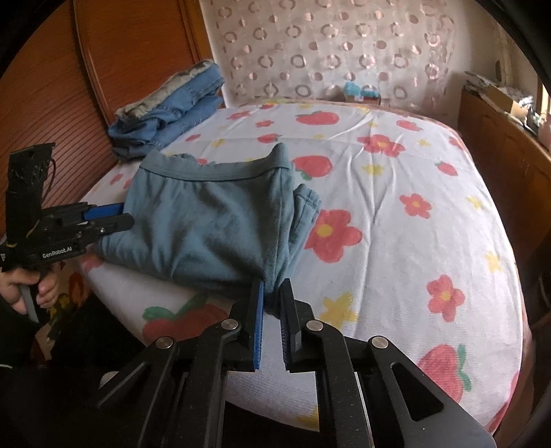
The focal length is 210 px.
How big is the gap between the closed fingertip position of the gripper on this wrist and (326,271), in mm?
40

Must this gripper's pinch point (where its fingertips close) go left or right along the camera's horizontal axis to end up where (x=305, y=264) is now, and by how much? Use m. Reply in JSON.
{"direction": "right", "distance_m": 0.024}

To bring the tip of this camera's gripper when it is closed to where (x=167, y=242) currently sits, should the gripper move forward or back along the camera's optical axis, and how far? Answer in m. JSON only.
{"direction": "forward", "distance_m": 0.029}

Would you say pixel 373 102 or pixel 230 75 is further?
pixel 230 75

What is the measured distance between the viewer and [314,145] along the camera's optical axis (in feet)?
0.855

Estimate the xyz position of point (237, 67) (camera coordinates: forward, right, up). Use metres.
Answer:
(1.702, -0.339, 1.659)

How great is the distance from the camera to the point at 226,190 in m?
0.194

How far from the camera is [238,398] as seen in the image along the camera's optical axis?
0.093 meters

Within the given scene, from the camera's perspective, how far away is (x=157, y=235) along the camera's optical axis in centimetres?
16.4

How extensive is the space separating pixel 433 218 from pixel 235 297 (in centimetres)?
18.1

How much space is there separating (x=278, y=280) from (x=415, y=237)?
0.387ft

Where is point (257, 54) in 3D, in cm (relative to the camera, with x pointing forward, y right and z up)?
(155.2, -12.6, 168.6)

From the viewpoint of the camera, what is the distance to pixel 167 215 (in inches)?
7.21

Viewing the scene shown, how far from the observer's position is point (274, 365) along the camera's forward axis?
10.3 cm

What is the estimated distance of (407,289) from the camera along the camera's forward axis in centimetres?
11.8

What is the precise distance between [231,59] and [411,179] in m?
2.286

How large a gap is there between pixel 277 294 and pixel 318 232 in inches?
2.71

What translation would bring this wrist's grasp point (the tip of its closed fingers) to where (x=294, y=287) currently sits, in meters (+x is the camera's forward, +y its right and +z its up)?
(0.008, 0.015, -0.002)

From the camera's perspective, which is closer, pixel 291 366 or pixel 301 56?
pixel 291 366

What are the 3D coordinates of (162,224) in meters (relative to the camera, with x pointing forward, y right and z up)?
(0.175, -0.097, 0.004)

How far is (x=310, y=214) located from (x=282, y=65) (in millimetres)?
2098

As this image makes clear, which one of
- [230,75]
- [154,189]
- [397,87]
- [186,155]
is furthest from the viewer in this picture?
[230,75]

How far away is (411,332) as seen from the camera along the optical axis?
99 millimetres

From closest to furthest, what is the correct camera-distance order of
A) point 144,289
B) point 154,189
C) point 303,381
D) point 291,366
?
point 291,366, point 303,381, point 144,289, point 154,189

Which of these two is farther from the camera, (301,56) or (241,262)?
(301,56)

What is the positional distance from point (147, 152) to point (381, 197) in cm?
38.9

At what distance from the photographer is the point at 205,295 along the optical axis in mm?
142
